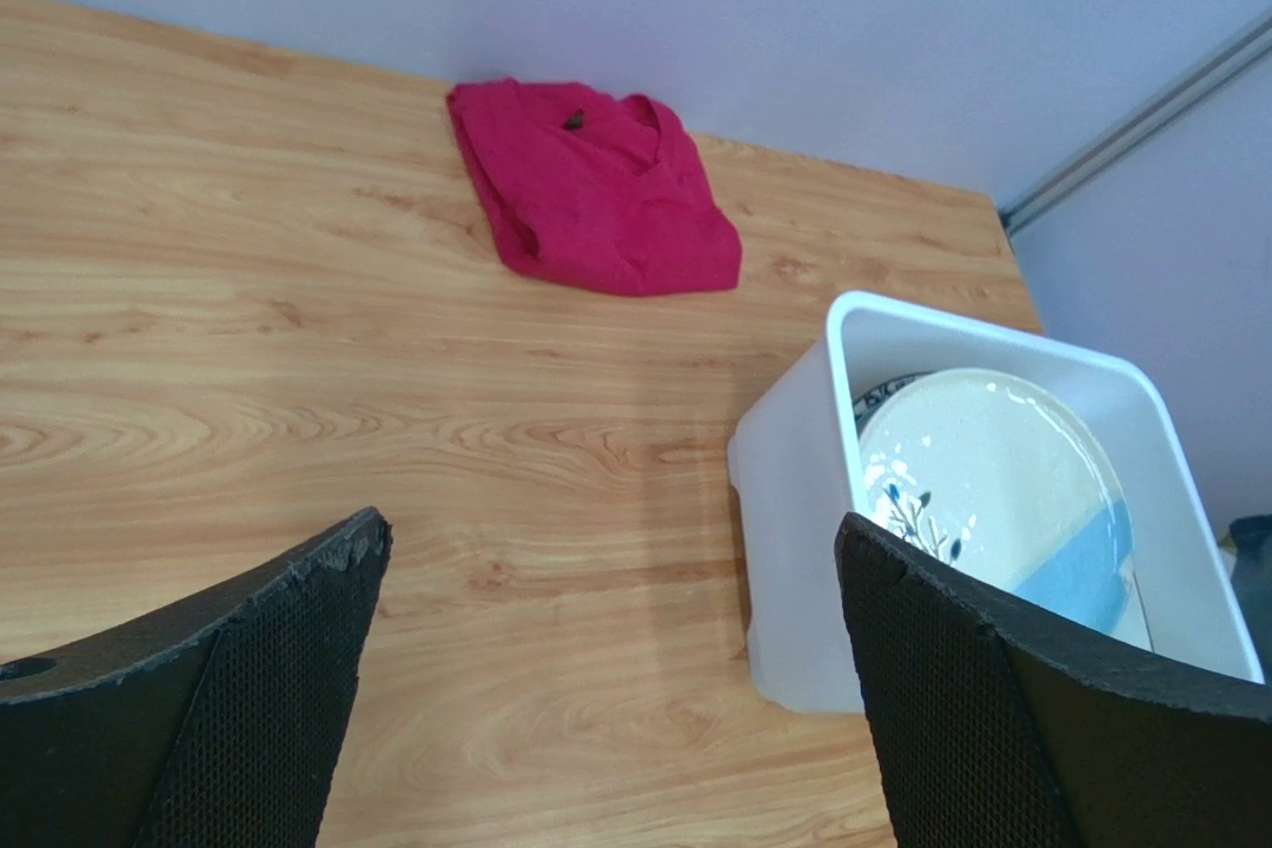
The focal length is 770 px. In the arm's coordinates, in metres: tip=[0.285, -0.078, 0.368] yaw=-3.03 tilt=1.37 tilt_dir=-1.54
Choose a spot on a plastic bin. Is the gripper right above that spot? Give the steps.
Plastic bin: pixel (888, 337)
Spot straight below the gripper: (370, 723)
Error right in the image ≈ 0.293 m
Error up in the image ≈ 0.256 m
Image right, in the arm's axes = (cos(yaw), sin(yaw)) = (cos(-3.03), sin(-3.03)) = (-0.994, -0.111)
Image up, in the arm's axes = (-sin(yaw), cos(yaw)) = (0.111, -0.994)
Move = error right * image right + error up * image up = 0.293 * (-0.994, -0.111) + 0.256 * (0.111, -0.994) = (-0.263, -0.287) m
Target = tip + move = (0.285, -0.078) + (-0.263, -0.287) = (0.022, -0.365) m
Distance to move = sqrt((-0.263)^2 + (-0.287)^2) = 0.389 m
Lined up (within 0.02 m)? 0.389 >= 0.02, so no
